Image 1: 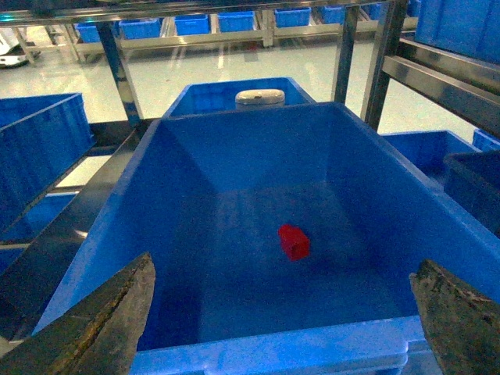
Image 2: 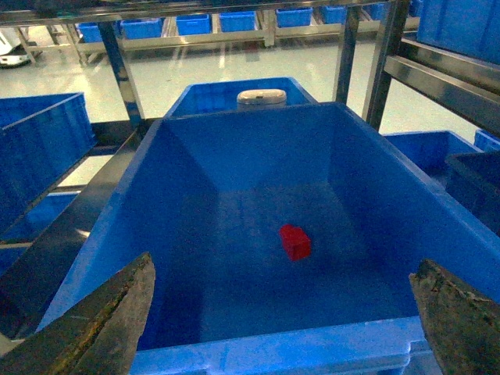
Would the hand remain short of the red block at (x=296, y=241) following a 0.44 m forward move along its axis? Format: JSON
{"value": false}
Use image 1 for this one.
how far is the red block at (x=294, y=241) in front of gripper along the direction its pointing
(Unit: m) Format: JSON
{"value_m": 0.302}
